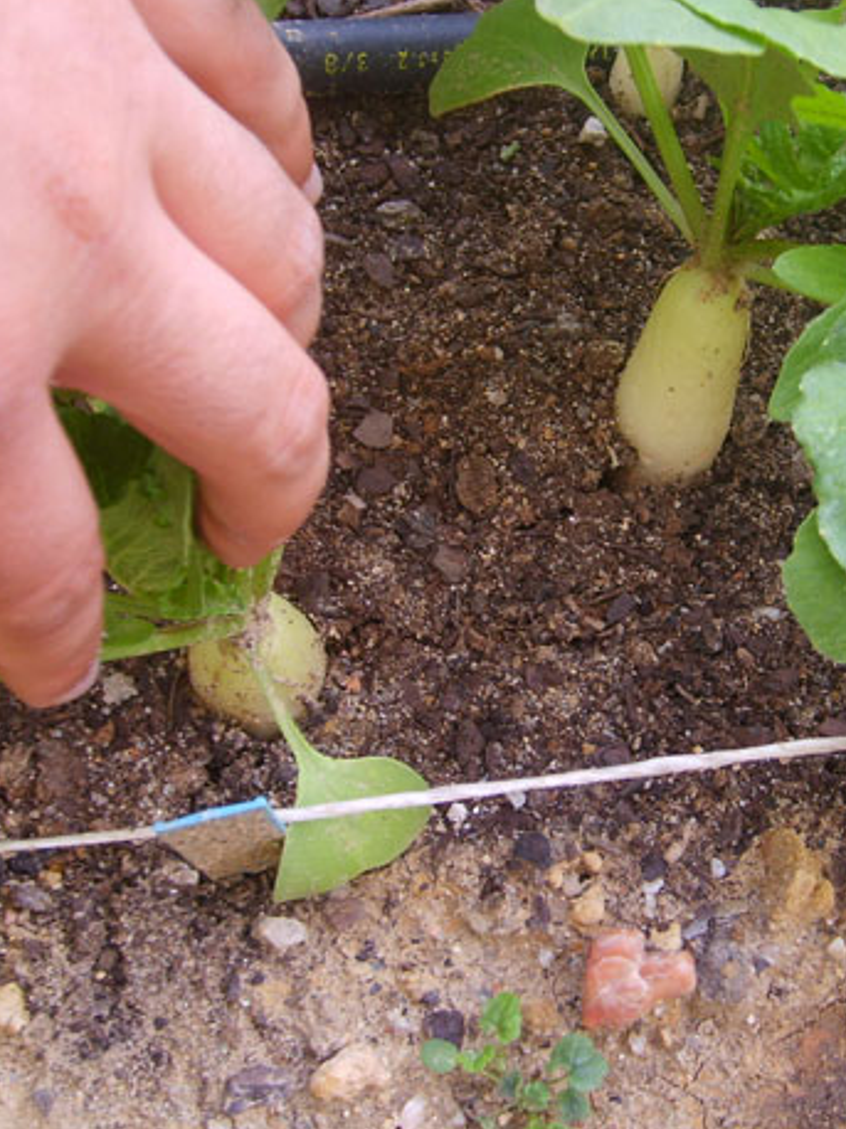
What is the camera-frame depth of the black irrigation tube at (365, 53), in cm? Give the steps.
Edges: (275, 29), (478, 18)
True size across the line of sight ≈ 4.3 cm
Size in the image = √((478 − 275)² + (29 − 18)²) = 203 px
Focal length ≈ 1850 px
Distance = focal length × true size / size in the image = 1850 × 4.3 / 203 = 39.2 cm
